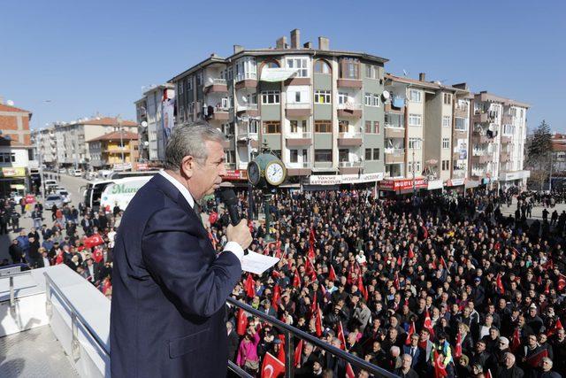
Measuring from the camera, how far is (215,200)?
27266 mm

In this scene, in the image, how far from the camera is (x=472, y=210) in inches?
984

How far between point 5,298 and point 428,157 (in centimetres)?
4883

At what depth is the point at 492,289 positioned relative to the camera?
32.3 ft

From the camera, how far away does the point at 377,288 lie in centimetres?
1035

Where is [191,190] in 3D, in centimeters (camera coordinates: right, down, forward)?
(-46, 1, 188)

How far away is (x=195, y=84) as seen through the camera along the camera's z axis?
145 ft

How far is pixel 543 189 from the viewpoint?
65.8 metres

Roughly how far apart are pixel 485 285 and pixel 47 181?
52350 mm

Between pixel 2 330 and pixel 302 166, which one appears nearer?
pixel 2 330

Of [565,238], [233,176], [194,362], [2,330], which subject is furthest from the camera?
[233,176]

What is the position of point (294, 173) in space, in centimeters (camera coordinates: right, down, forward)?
(107, -145, 3650)

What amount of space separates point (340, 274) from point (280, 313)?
140 inches

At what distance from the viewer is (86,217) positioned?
2317cm

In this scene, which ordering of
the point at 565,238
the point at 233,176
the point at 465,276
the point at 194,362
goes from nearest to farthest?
1. the point at 194,362
2. the point at 465,276
3. the point at 565,238
4. the point at 233,176

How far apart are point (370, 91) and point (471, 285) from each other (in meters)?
32.2

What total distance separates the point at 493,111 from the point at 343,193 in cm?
3617

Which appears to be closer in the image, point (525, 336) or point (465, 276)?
point (525, 336)

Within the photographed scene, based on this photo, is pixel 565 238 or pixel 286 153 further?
pixel 286 153

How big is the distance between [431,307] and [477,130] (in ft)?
172

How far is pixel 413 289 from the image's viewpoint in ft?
33.2

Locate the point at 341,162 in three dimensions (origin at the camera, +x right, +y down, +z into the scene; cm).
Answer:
(592, -267, 3812)

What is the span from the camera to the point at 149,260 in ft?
5.06
